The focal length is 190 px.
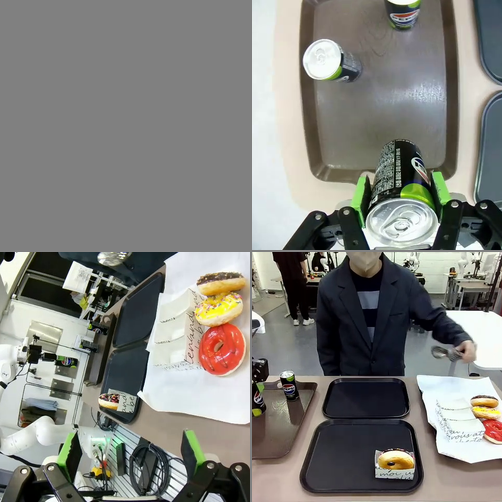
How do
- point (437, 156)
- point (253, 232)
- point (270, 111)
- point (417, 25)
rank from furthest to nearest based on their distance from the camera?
point (253, 232), point (270, 111), point (437, 156), point (417, 25)

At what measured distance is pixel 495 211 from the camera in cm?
8.5

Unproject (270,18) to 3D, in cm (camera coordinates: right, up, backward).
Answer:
(-25.3, 24.5, -34.2)

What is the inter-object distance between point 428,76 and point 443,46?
6.3 cm

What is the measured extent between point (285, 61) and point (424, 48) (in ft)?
0.929

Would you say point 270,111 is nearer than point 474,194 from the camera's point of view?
No

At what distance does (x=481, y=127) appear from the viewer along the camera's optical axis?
1.048 feet

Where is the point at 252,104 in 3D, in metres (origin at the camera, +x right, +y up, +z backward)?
(-0.306, 0.049, -0.391)

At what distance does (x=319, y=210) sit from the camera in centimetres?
42.0

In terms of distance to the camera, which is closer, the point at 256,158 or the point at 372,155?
the point at 372,155

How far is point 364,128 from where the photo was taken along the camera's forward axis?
353 millimetres

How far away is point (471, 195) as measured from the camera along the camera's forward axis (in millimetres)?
352

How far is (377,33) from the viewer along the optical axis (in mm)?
316

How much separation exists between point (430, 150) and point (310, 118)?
239 millimetres

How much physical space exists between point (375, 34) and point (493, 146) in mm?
313

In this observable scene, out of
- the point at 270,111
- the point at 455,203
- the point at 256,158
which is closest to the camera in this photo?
the point at 455,203

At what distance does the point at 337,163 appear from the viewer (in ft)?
1.236

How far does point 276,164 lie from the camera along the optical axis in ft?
1.351

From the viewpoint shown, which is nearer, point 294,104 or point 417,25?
point 417,25

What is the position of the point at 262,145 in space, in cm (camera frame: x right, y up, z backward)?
(-28.7, -5.1, -40.9)

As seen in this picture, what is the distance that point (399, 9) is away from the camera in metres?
0.212

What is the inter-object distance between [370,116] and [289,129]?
187 mm
